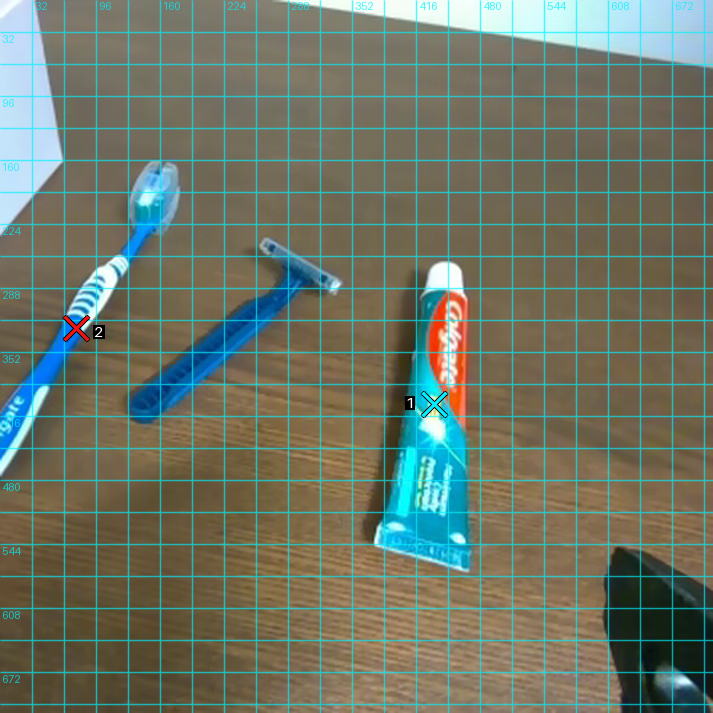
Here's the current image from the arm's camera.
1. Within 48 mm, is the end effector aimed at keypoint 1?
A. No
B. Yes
A.
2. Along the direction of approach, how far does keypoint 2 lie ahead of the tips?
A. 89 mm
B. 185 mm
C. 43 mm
B.
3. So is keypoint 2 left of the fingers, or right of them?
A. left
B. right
A.
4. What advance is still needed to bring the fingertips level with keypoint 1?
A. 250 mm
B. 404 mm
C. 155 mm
C.
